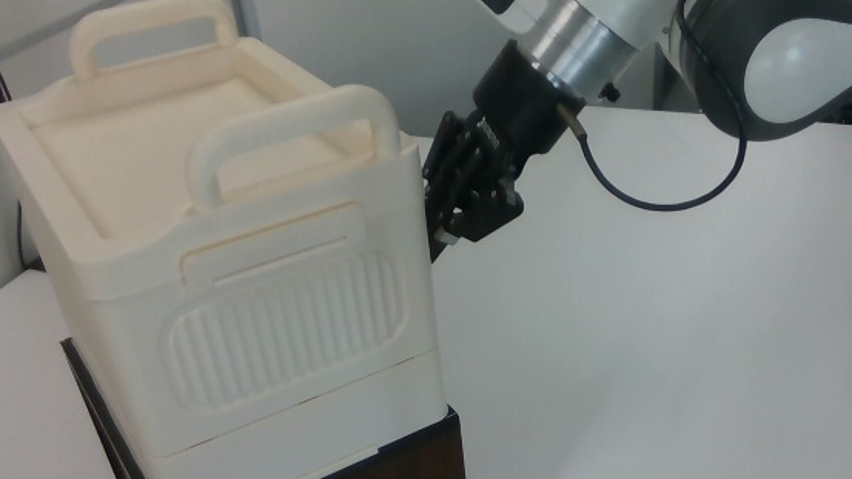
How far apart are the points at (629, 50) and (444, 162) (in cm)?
17.1
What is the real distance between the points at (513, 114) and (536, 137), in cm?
2.5
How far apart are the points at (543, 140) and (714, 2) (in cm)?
15.3
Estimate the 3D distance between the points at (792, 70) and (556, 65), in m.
0.16
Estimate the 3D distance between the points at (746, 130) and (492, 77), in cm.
19.1
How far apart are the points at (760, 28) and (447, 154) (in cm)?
26.4
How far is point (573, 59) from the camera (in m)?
0.66
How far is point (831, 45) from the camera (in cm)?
59.6
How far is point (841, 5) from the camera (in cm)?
59.7
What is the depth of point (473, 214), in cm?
71.0
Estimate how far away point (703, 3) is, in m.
0.65
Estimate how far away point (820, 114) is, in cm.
63.4
